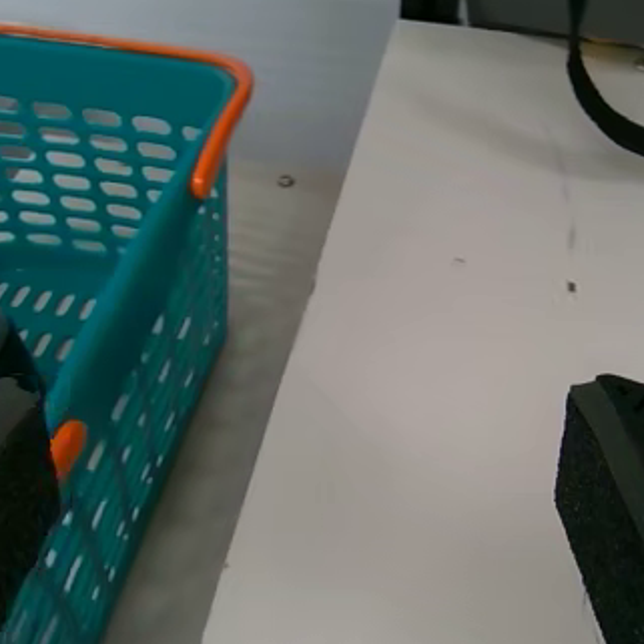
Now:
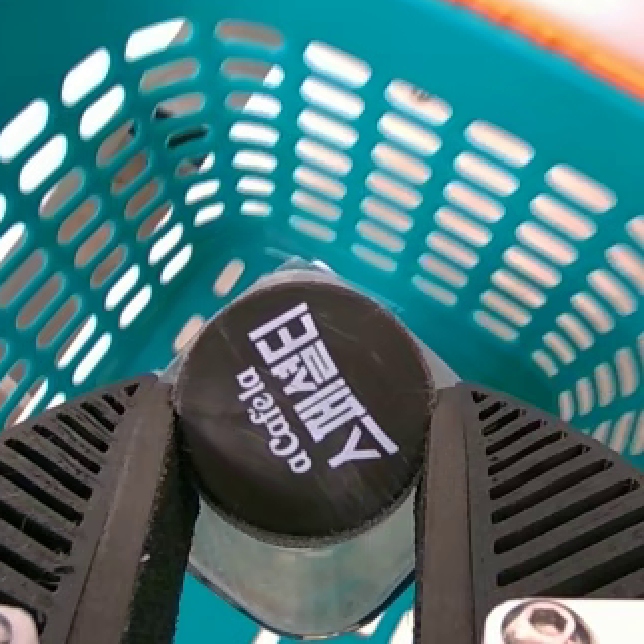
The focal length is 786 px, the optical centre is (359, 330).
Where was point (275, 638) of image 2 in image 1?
hidden
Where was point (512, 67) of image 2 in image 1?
[77, 63]
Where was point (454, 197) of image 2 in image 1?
[102, 169]
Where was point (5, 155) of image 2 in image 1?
out of view
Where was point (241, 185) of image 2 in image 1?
out of view
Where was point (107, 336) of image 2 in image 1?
out of view
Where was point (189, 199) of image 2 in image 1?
out of view
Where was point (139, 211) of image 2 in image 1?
out of view
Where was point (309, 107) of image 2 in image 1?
out of view
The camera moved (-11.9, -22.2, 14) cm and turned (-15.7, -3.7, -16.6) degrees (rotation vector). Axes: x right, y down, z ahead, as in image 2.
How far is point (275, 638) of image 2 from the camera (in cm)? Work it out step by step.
Match in image 1: hidden, so can't triangulate
Depth ≈ 34.8 cm
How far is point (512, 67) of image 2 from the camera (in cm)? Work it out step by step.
Match in image 1: (77, 63)
Lens distortion: small
With the camera's turn undone = (77, 63) rotated by (15.7, 3.7, 16.6) degrees = (226, -276)
Disparity in y = -276 − 67 = -343 px
Pixels from centre = -276 − 330 = -606 px
Depth = (focal length × move down − pixels from centre × move ahead) ÷ disparity = (786 × (-22.2) − (-606) × 14) ÷ (-343) = (-17449.2 − (-8484)) ÷ (-343) = -8965.2 ÷ (-343) = 26.1 cm
